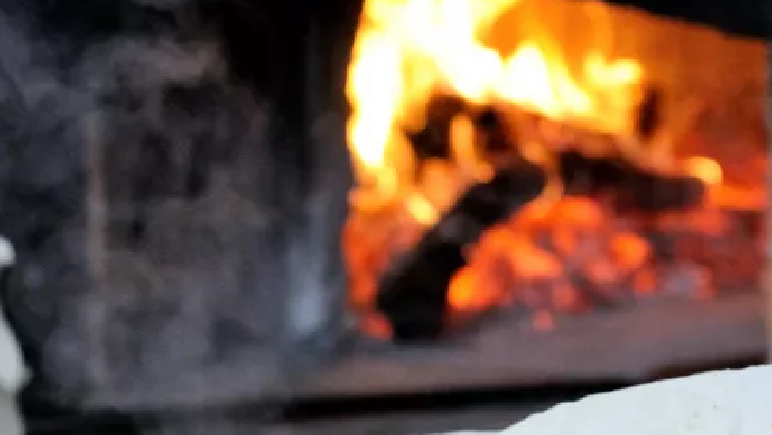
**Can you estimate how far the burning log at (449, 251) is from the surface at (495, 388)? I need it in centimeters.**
Roughly 14.5 cm in a straight line.

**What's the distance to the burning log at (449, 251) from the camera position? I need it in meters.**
Depth: 2.547 m.

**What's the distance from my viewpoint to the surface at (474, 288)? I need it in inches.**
I'd estimate 101.2 in.

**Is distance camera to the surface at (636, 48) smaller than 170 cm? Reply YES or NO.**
NO.

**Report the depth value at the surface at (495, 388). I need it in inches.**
97.7 in.

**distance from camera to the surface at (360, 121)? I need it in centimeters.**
It's roughly 245.6 cm from the lens.

